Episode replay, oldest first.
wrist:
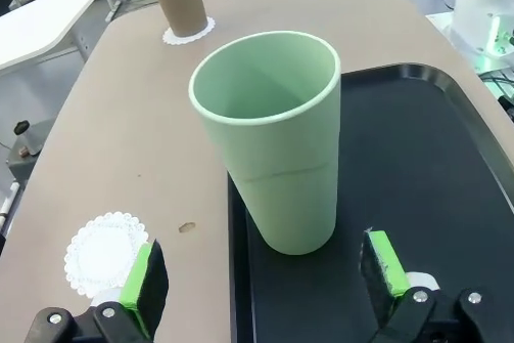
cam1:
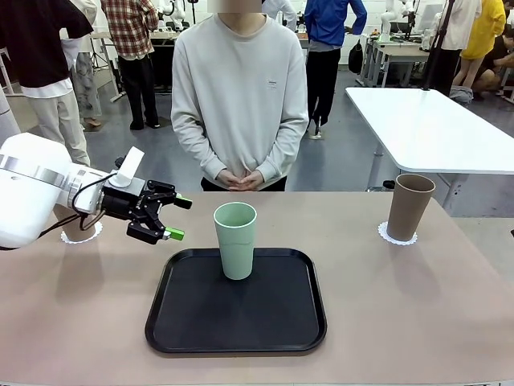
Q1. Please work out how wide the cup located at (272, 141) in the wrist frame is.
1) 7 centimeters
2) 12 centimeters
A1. 1)

